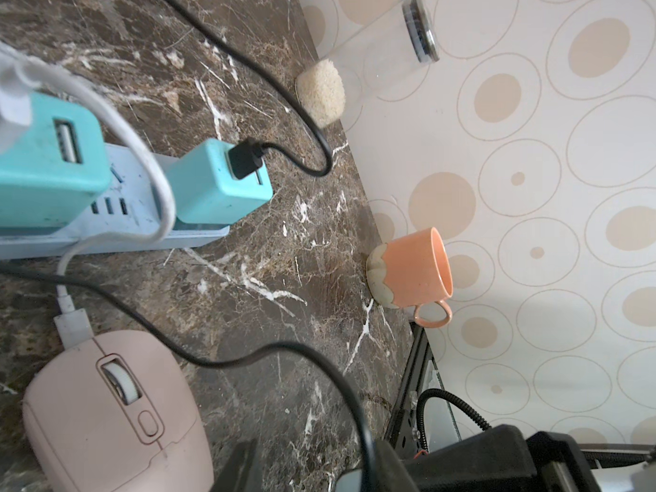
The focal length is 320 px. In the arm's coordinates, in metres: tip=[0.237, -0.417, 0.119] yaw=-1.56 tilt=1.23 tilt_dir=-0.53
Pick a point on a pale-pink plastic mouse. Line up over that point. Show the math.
Pale-pink plastic mouse: pixel (117, 428)
Going straight down, the gripper lands at: (169, 456)
Error right in the picture ~ -0.021 m
Error up in the picture ~ 0.008 m
Picture right, in the arm's axes = (cos(yaw), sin(yaw)) = (cos(-1.56), sin(-1.56)) = (0.011, -1.000)
Picture up, in the arm's axes = (-sin(yaw), cos(yaw)) = (1.000, 0.011)
Move = error right * picture right + error up * picture up = -0.021 * (0.011, -1.000) + 0.008 * (1.000, 0.011) = (0.008, 0.021) m
Goal = tip + move = (0.237, -0.417) + (0.008, 0.021) = (0.245, -0.396) m
Length of the move = sqrt(0.008**2 + 0.021**2) = 0.022 m
Lined up to begin with (within 0.02 m)? 0.022 >= 0.02, so no
